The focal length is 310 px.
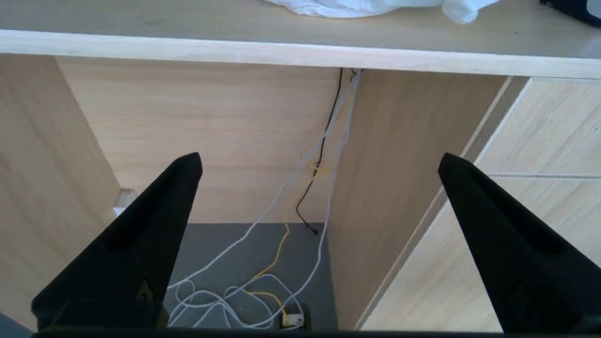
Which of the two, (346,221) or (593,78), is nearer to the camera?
(593,78)

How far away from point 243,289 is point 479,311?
725 millimetres

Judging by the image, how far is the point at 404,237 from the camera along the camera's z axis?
0.534 meters

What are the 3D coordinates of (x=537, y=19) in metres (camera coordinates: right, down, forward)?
(0.256, -0.170, 0.319)

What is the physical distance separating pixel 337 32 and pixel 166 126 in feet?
2.393

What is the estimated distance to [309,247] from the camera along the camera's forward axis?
46.90 inches

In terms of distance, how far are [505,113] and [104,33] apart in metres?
0.402

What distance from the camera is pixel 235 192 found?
3.634 ft

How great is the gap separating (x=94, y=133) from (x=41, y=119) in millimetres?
190

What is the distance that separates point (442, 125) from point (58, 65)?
0.862m

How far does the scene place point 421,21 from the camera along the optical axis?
0.994 ft

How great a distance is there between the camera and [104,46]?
0.849ft

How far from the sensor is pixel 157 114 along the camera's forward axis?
84.6 centimetres

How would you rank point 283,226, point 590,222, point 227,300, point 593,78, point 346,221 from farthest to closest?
point 283,226, point 227,300, point 346,221, point 590,222, point 593,78

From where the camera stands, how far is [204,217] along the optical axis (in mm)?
1211

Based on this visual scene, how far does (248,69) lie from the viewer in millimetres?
763

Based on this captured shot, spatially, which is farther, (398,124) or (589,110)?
(398,124)

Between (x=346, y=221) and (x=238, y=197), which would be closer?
(x=346, y=221)

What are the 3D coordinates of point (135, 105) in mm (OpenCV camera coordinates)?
(-443, -196, 822)

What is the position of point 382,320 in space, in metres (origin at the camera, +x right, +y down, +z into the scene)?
(0.205, 0.349, 0.740)

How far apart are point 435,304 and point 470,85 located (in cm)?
51.4

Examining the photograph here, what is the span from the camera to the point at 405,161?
20.93 inches

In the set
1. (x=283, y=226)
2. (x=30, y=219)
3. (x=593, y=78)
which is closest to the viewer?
(x=593, y=78)
